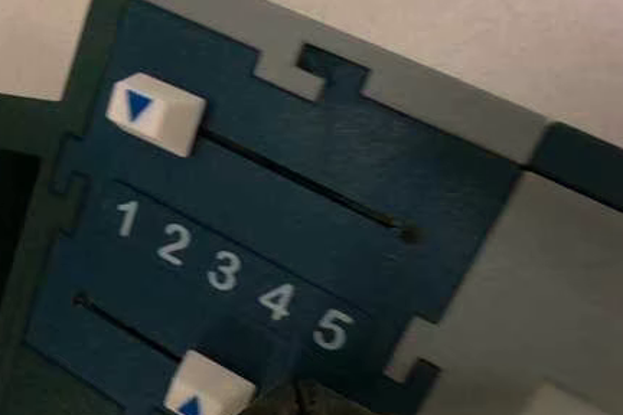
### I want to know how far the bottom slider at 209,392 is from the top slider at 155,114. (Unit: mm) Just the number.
64

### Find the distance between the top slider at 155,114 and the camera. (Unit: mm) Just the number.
133

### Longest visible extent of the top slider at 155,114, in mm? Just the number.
20

